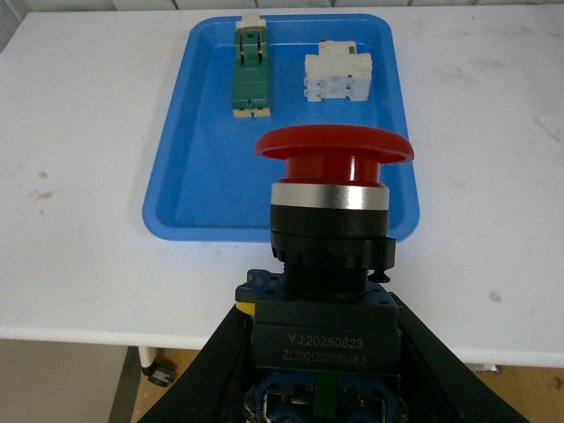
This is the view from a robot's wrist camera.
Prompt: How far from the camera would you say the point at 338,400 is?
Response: 3.1 inches

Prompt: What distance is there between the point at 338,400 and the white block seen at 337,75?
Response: 15.4 inches

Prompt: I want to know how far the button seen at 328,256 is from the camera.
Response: 3.0 inches

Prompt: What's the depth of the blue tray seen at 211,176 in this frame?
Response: 15.6 inches

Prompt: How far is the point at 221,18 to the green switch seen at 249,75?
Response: 4.6 inches

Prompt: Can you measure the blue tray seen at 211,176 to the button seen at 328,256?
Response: 13.3 inches

